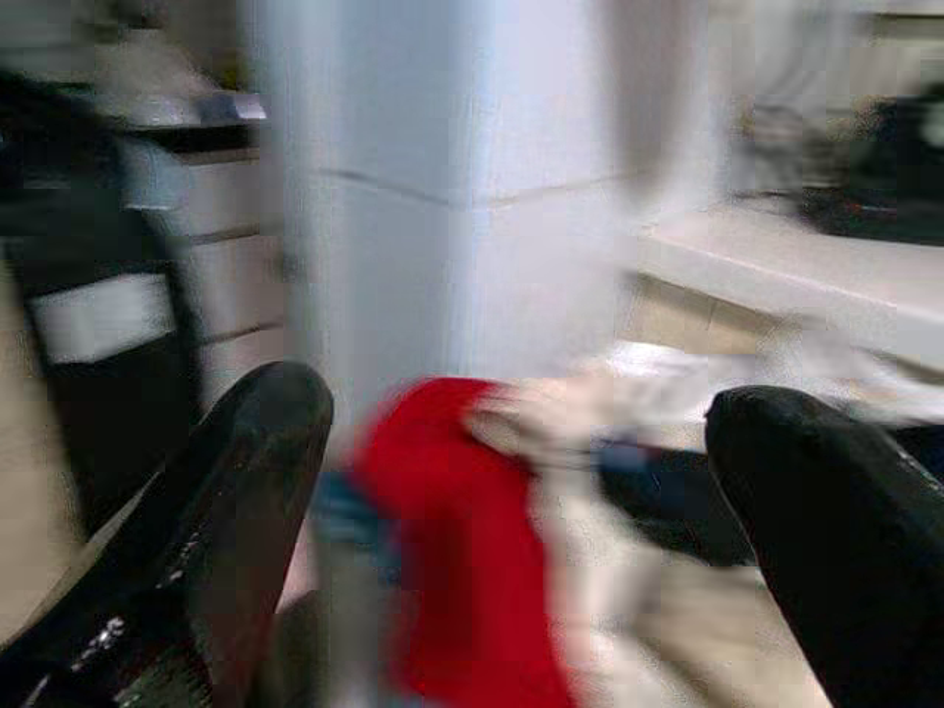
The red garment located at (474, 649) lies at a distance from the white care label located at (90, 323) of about 31.3 cm.
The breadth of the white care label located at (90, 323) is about 4.9 cm.
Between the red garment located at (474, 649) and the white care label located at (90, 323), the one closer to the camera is the red garment.
